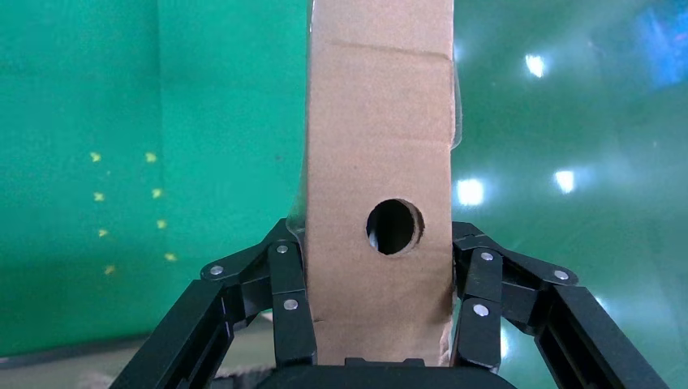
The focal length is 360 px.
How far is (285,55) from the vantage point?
0.638 m

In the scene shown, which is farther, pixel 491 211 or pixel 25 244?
pixel 491 211

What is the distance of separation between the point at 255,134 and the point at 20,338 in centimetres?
40.8

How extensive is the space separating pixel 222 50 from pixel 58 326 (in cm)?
47.1

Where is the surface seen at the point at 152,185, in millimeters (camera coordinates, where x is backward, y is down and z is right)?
(-520, -20, -287)

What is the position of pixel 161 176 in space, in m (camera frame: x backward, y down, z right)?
(-0.526, -0.033, -0.277)

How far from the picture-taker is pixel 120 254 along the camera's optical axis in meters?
0.491

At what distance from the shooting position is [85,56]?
52.0 centimetres

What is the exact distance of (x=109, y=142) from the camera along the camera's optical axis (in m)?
0.511

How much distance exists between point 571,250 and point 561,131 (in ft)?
0.894

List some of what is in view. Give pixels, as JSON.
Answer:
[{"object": "cardboard box", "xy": [377, 138]}]

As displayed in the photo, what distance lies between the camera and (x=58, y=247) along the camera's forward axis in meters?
0.468

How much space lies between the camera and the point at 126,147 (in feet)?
1.696

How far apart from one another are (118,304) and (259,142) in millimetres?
310

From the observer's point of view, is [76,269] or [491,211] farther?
[491,211]

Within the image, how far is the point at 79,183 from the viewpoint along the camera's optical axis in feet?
1.603

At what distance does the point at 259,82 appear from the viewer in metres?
0.608

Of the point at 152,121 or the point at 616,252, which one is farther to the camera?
the point at 616,252
